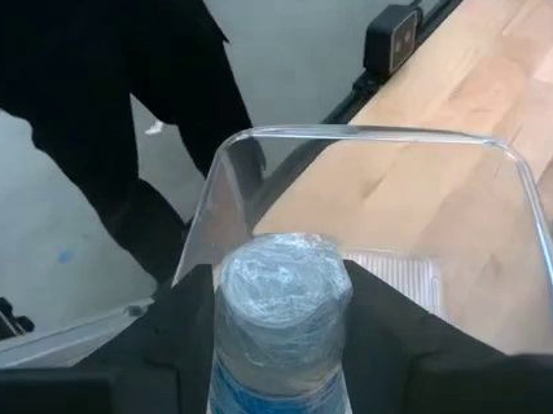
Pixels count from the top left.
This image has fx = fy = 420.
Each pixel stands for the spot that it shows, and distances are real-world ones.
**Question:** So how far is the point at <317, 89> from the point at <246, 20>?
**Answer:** around 0.67 m

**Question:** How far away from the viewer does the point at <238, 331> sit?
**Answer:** around 0.09 m

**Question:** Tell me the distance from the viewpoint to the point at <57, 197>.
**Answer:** around 1.52 m

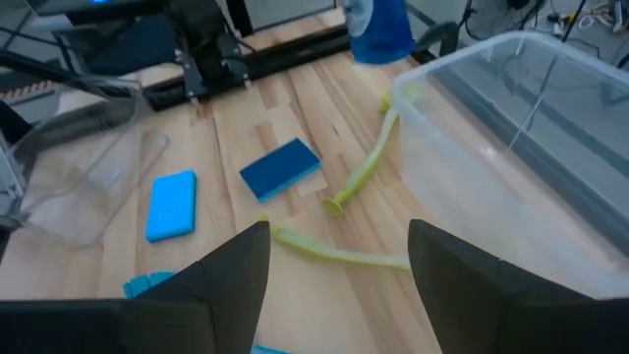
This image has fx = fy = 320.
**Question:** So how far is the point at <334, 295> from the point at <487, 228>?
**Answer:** around 0.17 m

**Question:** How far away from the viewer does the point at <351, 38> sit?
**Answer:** around 0.28 m

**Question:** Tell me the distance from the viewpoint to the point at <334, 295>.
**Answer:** around 0.35 m

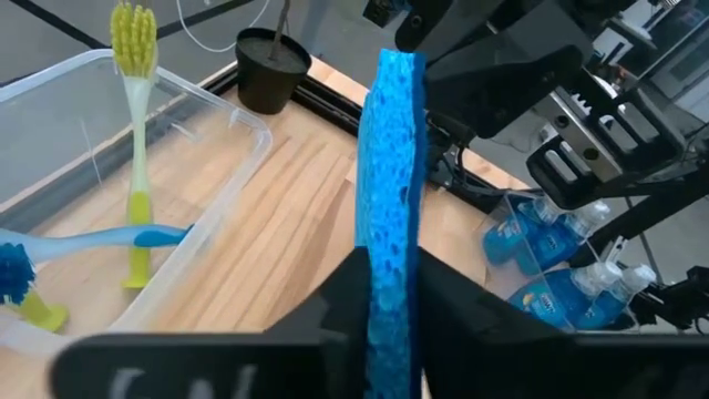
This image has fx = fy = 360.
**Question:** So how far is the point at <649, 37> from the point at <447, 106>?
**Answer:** around 4.60 m

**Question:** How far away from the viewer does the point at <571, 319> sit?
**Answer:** around 0.47 m

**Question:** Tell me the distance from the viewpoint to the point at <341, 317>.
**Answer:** around 0.06 m

